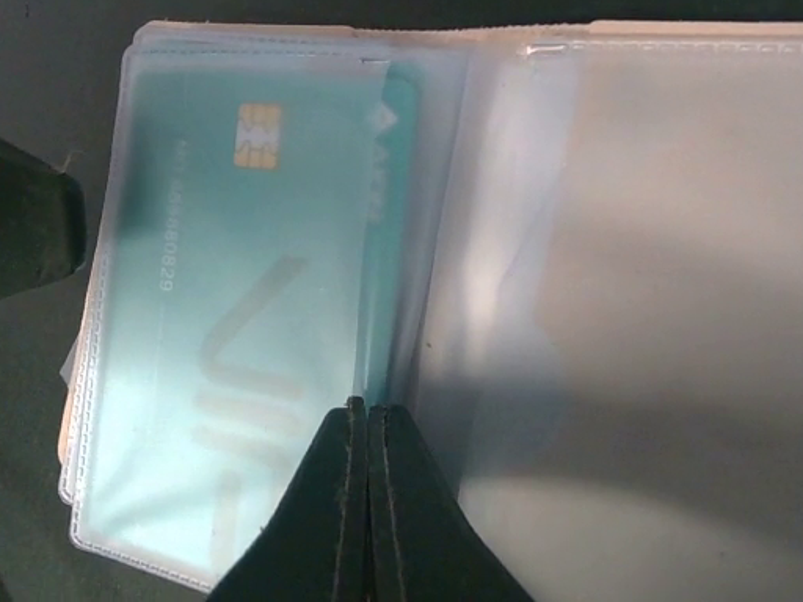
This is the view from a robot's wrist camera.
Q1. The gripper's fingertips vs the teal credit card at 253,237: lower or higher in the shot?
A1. lower

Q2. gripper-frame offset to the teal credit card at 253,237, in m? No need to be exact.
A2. 0.02 m to the left, then 0.03 m up, then 0.02 m forward

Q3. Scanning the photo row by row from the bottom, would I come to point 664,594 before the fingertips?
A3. yes

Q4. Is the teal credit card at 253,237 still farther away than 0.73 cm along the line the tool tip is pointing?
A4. yes

